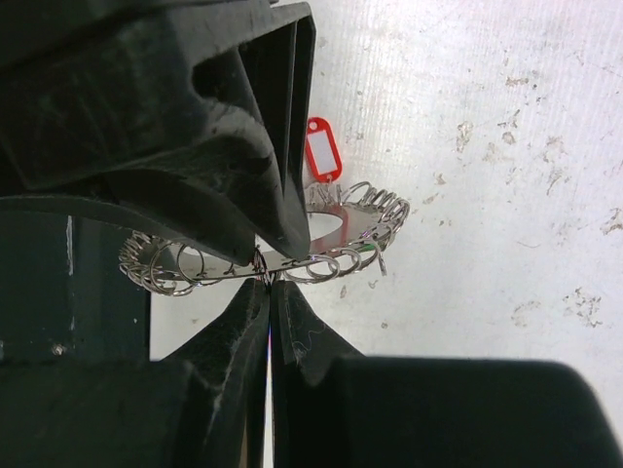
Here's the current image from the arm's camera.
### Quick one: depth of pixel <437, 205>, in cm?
32.8cm

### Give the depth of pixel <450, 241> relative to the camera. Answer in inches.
13.2in

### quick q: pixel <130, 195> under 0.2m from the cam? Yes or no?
yes

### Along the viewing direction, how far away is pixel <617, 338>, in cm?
36.0cm

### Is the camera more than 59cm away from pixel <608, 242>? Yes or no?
no

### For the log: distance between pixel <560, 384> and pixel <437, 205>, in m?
0.303m

